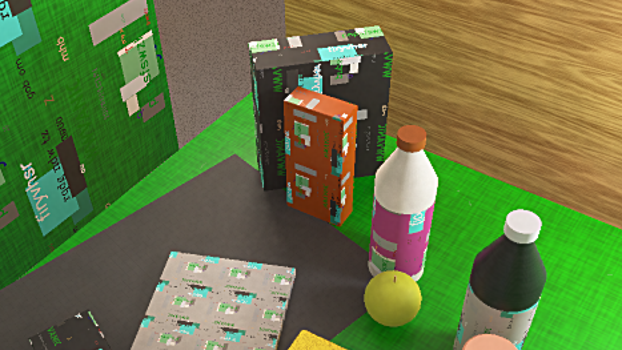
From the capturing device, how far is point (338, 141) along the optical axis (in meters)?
0.86

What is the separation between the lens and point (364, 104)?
37.27 inches

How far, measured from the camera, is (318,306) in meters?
0.86

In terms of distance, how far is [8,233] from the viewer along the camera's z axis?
1.17 m

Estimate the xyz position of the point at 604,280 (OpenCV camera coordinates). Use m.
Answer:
(0.352, 0.127, 0.892)

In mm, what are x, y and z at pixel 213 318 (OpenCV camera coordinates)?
(-113, 167, 834)

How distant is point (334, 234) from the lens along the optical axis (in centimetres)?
94.9

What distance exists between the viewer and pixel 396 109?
118.3 centimetres

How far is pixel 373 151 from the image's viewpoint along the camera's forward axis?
3.291 feet

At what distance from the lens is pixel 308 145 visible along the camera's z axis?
2.942 ft

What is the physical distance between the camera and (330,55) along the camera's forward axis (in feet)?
2.95

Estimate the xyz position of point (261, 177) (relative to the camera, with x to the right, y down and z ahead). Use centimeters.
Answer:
(-6.9, 0.4, 101.9)
